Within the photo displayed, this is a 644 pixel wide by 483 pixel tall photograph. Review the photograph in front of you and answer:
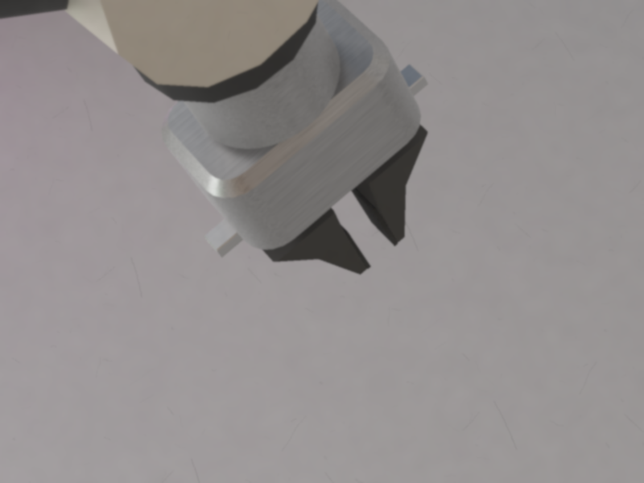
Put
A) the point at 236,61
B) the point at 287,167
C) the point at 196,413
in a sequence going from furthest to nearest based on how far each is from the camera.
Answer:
the point at 196,413, the point at 287,167, the point at 236,61

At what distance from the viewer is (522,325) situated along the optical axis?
2.076 metres

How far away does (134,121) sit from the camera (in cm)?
238.1

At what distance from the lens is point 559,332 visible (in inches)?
81.45

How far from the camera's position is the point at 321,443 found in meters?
1.922

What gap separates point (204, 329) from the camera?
2.061m

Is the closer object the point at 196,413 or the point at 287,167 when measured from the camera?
the point at 287,167

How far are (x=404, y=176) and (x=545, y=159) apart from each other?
5.476 feet

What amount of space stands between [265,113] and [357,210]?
1.641m

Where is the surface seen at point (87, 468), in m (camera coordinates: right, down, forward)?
(-0.254, 0.247, 1.887)

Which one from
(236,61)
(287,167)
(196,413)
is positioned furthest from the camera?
(196,413)

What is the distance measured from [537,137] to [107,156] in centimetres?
58.2

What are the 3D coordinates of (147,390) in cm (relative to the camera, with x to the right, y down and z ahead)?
(-19.8, 16.9, 198.2)

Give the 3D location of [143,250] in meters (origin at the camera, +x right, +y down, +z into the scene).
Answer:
(-0.222, 0.012, 2.171)

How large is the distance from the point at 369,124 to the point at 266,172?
0.144 ft

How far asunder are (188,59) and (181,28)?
0.012 m

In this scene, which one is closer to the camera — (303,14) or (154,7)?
(154,7)

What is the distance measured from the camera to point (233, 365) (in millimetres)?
2015

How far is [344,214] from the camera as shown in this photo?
223.3 centimetres

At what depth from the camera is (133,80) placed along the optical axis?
245.8 centimetres

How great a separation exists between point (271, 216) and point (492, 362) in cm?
141.7

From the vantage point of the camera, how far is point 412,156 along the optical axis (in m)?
0.673
